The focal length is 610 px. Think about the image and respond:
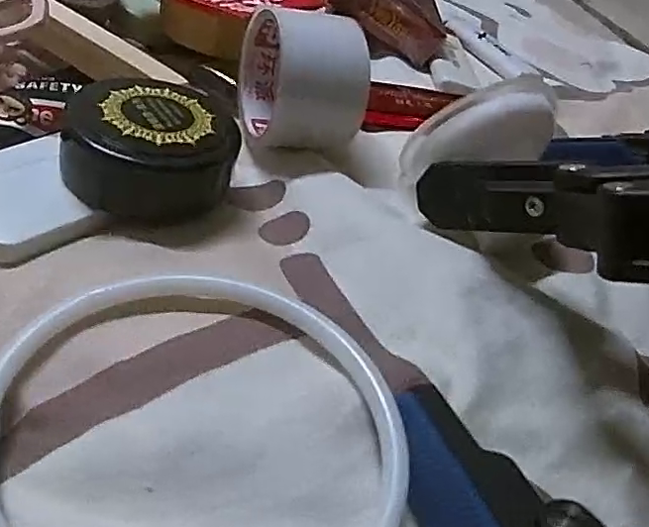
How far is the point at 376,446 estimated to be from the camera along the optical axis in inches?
4.67

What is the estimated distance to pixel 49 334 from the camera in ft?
0.38

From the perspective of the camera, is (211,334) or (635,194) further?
(211,334)

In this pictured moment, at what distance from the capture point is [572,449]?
5.18 inches

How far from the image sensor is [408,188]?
0.18 m

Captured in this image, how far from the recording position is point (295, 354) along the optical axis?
0.13m

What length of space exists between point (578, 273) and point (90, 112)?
0.484 feet

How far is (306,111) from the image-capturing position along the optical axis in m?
0.17

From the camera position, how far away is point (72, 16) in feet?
0.61

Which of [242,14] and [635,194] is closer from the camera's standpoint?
[635,194]

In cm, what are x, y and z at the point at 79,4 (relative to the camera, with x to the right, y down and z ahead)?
(-8.7, -9.7, 19.8)

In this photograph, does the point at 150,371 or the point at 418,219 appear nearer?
the point at 150,371

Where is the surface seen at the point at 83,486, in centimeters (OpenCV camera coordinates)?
(-4.0, 4.0, 9.6)

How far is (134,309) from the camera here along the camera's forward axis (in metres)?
0.13

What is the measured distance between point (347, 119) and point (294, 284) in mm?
57

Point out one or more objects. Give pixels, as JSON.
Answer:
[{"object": "thin white ring", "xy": [189, 291]}]

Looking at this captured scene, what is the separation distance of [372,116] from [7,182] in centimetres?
13.3

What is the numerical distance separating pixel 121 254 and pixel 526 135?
0.12m
